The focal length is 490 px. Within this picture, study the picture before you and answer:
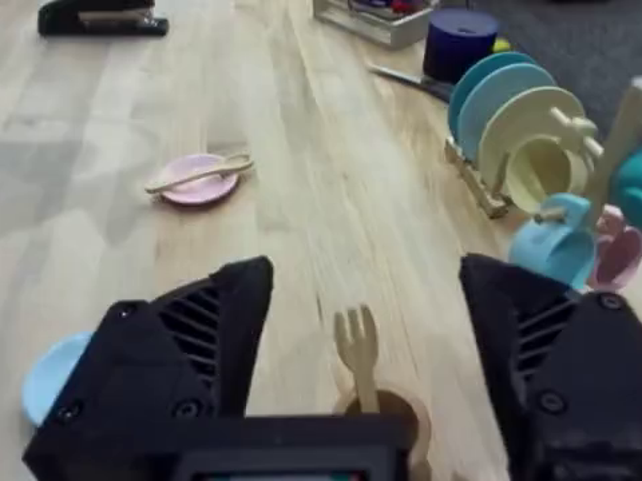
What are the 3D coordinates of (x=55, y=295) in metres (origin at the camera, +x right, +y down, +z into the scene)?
(-0.218, 0.046, 0.426)

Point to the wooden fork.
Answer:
(359, 350)

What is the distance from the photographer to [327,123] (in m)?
0.605

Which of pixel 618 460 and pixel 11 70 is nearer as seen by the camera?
pixel 618 460

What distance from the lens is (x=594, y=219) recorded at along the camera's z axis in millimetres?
312

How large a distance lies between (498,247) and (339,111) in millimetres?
281

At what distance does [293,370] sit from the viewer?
37.3 centimetres

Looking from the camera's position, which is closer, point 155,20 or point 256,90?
point 256,90

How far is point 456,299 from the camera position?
414 mm

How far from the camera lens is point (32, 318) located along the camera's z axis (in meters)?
0.411

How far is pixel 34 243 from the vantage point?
18.43 inches

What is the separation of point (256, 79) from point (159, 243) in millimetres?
317

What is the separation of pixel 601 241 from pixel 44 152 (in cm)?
56.1

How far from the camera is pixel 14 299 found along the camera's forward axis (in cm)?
42.4

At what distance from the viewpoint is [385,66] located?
712 mm

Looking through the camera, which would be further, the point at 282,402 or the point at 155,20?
the point at 155,20

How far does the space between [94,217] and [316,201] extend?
213 mm

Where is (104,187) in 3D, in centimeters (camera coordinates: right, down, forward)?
(-21.9, -5.4, 52.1)
